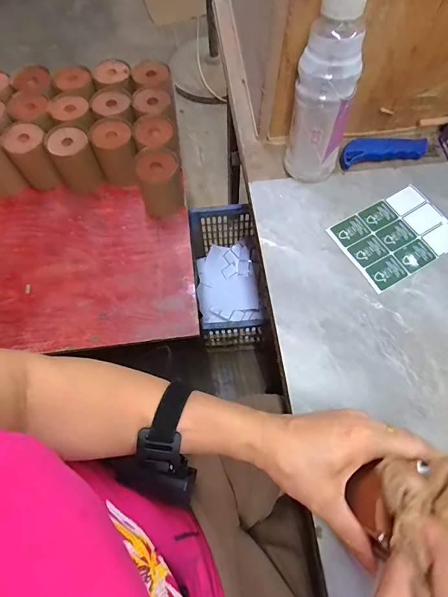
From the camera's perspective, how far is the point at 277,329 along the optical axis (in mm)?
402

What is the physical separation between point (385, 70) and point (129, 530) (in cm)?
55.7

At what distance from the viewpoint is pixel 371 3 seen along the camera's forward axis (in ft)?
1.19

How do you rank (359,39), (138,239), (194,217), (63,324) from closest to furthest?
(359,39), (63,324), (138,239), (194,217)

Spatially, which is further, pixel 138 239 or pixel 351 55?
pixel 138 239

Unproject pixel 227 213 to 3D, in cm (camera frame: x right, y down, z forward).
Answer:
(1.0, -23.6, 99.8)

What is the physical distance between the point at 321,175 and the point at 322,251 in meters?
0.11

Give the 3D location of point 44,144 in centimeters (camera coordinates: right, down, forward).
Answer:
(-35.4, -30.3, 70.9)

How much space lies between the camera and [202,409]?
306 mm

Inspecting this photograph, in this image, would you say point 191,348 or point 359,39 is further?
point 191,348

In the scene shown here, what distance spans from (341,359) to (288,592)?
0.26 meters

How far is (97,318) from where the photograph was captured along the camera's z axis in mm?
666

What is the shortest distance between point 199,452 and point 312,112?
14.57 inches

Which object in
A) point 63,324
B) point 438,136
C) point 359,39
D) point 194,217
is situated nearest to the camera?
point 359,39

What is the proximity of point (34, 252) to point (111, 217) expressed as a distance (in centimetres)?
17.3

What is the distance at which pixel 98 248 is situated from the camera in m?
0.75

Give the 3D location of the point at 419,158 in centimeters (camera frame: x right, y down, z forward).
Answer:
(27.4, -19.6, 50.3)

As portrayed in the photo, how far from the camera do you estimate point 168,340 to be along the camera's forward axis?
2.222 feet

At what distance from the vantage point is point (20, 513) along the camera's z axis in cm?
17.7

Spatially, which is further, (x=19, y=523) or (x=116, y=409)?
(x=116, y=409)

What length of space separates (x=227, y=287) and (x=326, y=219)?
2.134 feet

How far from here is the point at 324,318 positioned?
1.337 feet

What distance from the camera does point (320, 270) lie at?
0.43 metres
